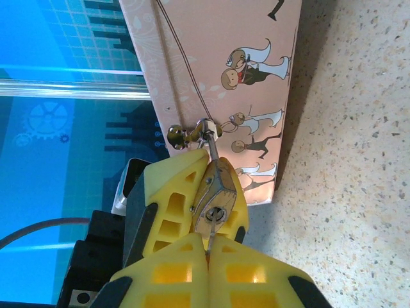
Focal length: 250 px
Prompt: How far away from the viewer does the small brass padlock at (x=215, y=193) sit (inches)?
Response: 4.3 in.

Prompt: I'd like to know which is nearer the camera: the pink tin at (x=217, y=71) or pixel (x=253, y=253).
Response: Pixel (x=253, y=253).

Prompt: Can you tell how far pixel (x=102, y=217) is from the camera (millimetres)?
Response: 169 mm.

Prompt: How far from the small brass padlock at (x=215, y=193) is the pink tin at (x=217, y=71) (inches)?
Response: 2.8 in.

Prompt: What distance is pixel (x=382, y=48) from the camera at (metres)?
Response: 0.133 m.

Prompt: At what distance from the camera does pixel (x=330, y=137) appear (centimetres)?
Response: 17.5 cm.

